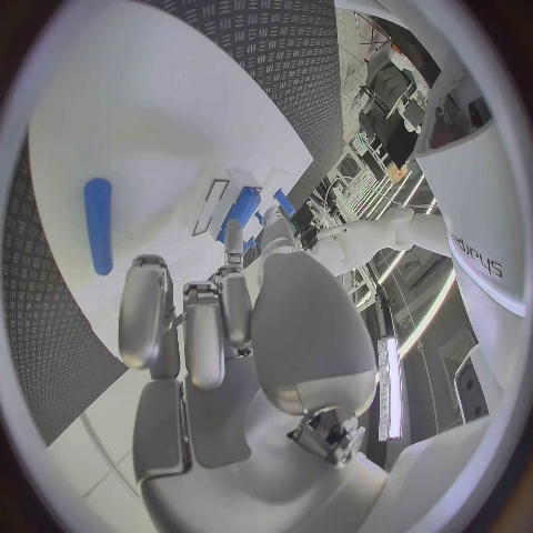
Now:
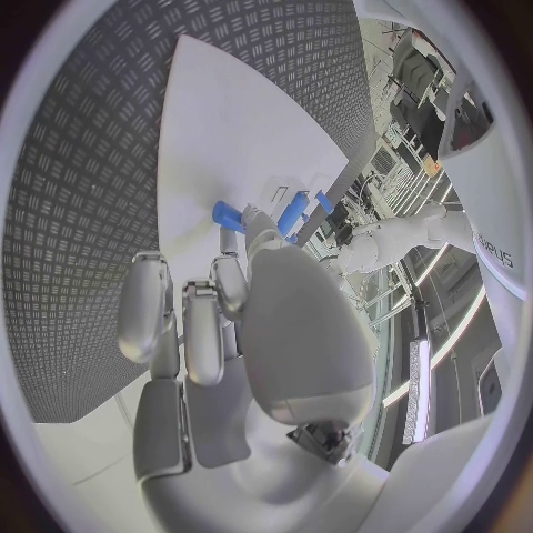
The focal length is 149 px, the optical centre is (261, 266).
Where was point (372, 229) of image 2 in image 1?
[338, 232]
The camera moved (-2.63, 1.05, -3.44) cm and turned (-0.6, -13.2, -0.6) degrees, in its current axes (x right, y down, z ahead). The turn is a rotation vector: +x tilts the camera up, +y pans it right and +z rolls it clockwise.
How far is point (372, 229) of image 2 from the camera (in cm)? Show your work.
Same point in image 1: (338, 232)
Lens distortion: too large to triangulate
Estimated depth ≈ 34.5 cm
